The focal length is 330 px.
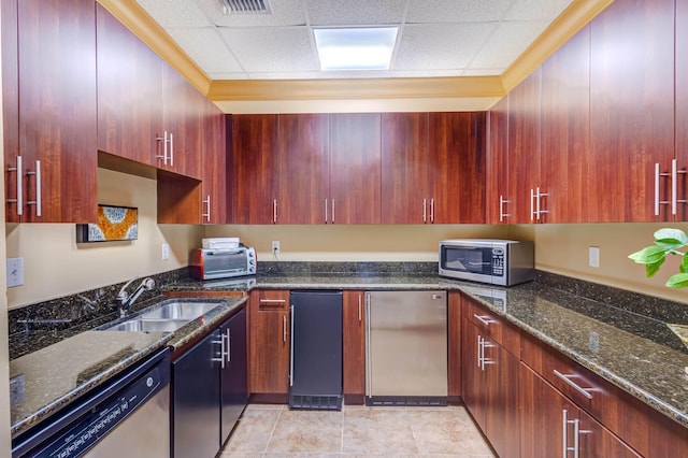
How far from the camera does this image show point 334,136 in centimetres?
268

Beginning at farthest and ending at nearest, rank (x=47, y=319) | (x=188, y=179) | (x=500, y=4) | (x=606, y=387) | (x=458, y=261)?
(x=458, y=261)
(x=188, y=179)
(x=500, y=4)
(x=47, y=319)
(x=606, y=387)

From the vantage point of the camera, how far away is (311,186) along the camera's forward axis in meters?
2.70

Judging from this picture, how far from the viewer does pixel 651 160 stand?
3.79 ft

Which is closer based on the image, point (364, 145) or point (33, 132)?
point (33, 132)

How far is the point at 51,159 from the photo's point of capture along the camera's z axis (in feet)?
3.65

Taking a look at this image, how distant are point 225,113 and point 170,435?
2304 millimetres

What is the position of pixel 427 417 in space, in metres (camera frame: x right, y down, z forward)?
(0.59, 1.34, 2.33)

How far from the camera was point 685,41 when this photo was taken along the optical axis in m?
1.05

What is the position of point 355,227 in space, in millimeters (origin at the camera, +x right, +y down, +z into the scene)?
(104, -15, 3008)

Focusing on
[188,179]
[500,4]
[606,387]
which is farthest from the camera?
[188,179]

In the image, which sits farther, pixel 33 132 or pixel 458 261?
pixel 458 261

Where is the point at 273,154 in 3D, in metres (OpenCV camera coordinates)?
(-0.58, -0.62, 2.70)

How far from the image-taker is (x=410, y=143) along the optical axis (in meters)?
2.67

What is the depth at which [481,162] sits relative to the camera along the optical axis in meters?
2.65

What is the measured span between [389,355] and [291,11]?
7.77 feet

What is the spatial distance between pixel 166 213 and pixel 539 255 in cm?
283

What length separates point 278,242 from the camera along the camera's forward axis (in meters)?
3.01

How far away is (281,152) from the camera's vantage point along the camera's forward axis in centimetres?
270

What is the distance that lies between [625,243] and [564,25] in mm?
1422

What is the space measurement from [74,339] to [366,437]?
5.63 ft

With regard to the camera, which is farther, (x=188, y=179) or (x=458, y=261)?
(x=458, y=261)

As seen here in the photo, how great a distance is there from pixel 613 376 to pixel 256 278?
2336mm
